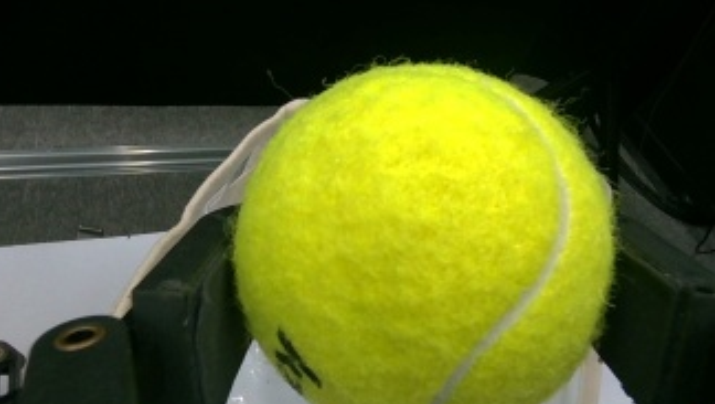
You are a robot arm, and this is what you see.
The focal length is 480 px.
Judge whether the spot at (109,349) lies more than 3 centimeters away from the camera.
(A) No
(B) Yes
B
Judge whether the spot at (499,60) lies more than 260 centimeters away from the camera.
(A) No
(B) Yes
A
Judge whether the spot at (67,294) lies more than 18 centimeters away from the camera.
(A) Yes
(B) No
A
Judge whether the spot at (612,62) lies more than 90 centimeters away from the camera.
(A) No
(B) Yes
B
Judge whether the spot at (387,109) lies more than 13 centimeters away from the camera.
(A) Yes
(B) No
B
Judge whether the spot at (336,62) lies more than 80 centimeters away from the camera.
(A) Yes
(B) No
A
